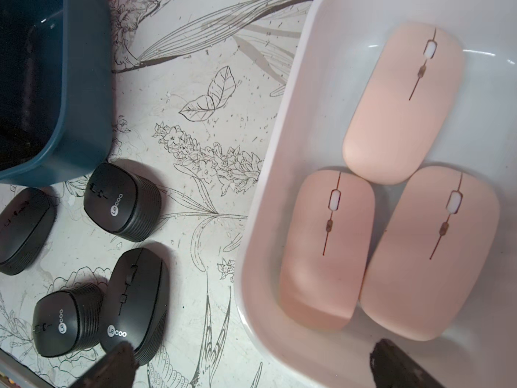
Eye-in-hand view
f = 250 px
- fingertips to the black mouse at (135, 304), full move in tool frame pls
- Go 4.0 inches left, 2.8 inches down and 3.8 inches forward.
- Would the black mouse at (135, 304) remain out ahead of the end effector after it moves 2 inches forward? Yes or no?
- Yes
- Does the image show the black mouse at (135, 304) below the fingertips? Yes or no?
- No.
